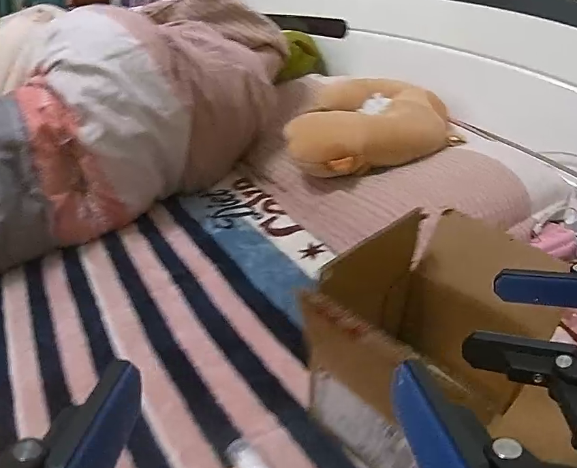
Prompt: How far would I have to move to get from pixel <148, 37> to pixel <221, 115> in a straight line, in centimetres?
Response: 18.0 centimetres

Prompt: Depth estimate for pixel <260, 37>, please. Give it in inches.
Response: 28.9 inches

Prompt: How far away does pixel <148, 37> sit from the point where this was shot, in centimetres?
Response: 56.1 centimetres

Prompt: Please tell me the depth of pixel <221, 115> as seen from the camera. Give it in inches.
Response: 26.4 inches

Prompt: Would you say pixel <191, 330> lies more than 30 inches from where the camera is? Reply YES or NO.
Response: NO

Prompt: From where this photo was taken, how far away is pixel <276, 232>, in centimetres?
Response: 65.4 centimetres

